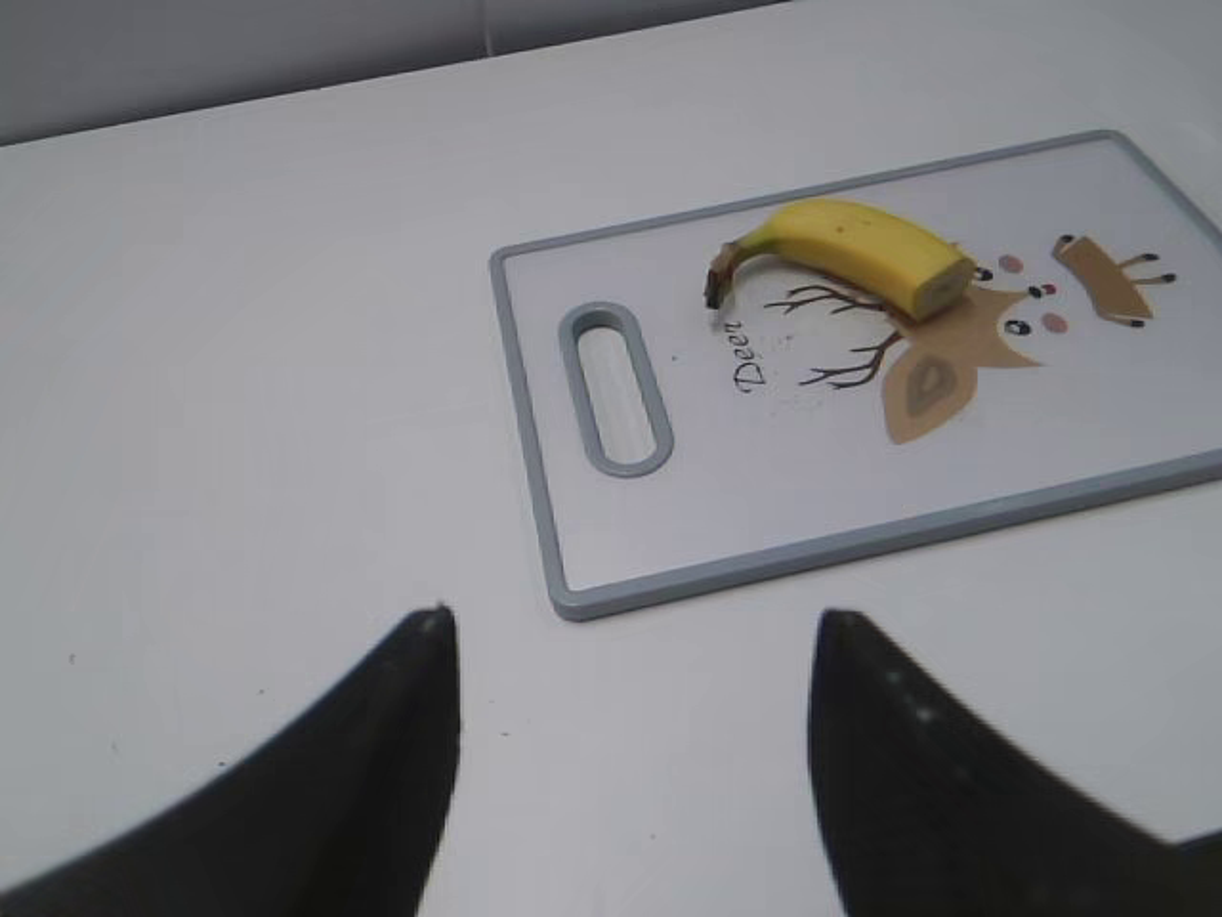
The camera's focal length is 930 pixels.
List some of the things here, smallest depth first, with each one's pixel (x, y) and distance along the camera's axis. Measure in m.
- white cutting board: [770, 470], 0.406 m
- yellow banana: [890, 256], 0.441 m

